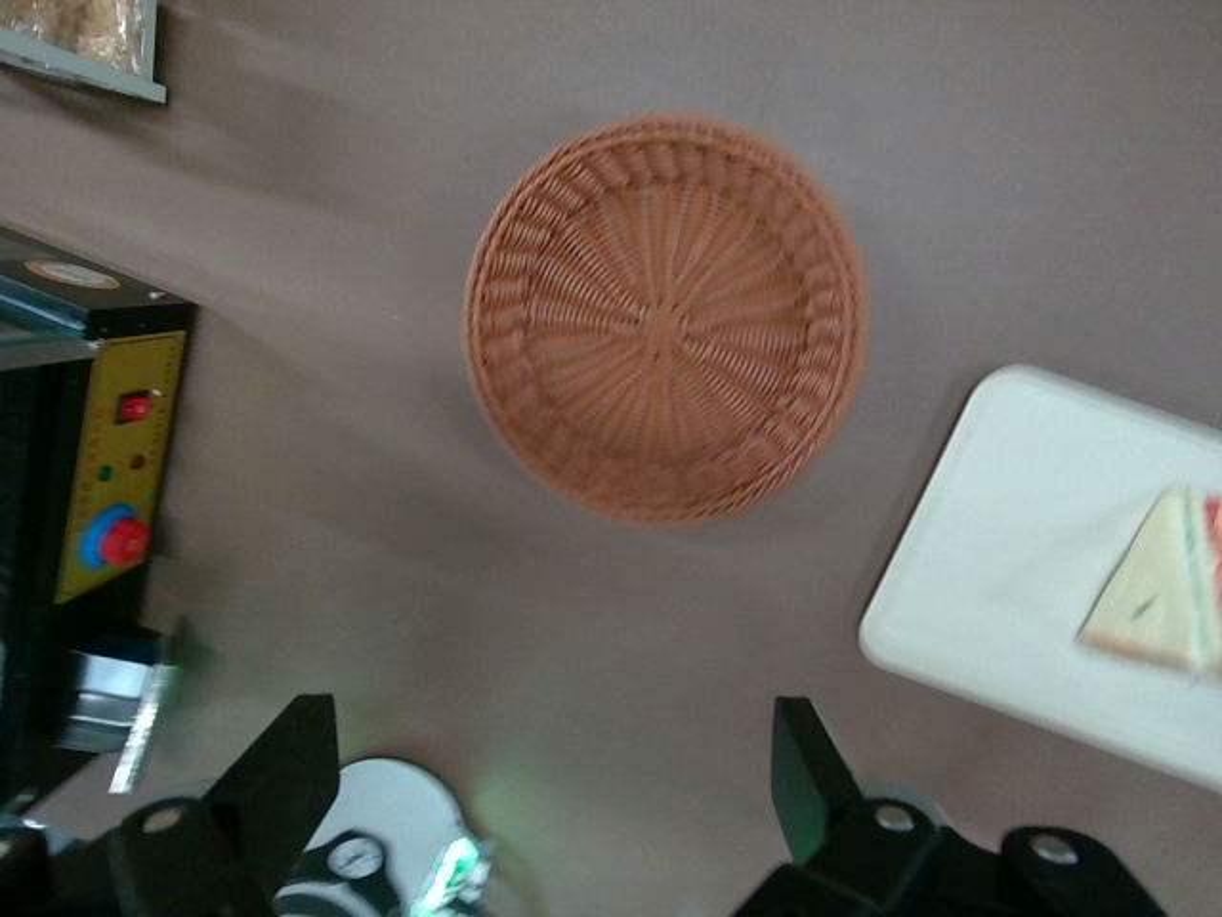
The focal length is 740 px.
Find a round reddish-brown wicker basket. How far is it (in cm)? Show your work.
Location: (669, 287)
Endpoints: (665, 117), (665, 522)
Size in pixels = 522 − 117 = 405 px
True size ≈ 29.1 cm
Depth = focal length × true size / size in pixels = 740 × 29.1 / 405 = 53.2 cm
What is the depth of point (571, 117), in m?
0.561
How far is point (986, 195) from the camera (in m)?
0.538
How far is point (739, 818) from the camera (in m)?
0.701
